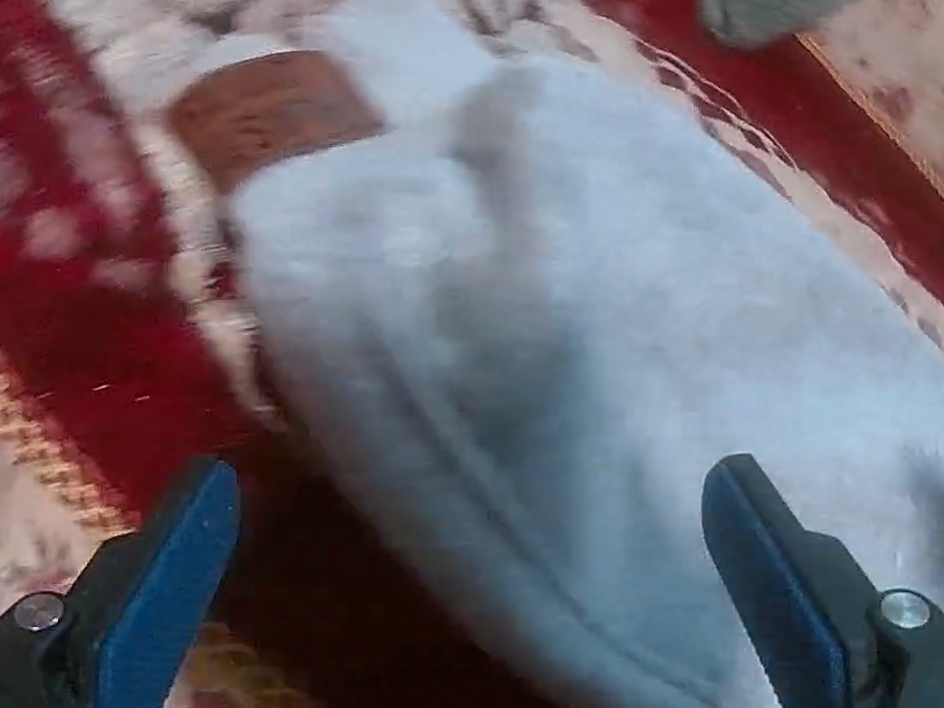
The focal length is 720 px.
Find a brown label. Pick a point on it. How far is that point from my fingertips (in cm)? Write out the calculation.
Where the fingertips would meet: at (471, 457), depth ≈ 13.1 cm
Brown label: at (260, 110), depth ≈ 16.4 cm
Ahead = object depth - fingertip depth = 16.4 - 13.1 = 3.3 cm
Right of the fingertips ≈ -5.1 cm
Down from the fingertips ≈ -7.4 cm
Total distance = √(ahead² + right² + down²) = √(3.3² + (-5.1)² + (-7.4)²) = 9.6 cm
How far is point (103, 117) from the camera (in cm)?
20.7
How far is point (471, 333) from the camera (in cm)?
14.0
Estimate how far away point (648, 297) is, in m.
0.178
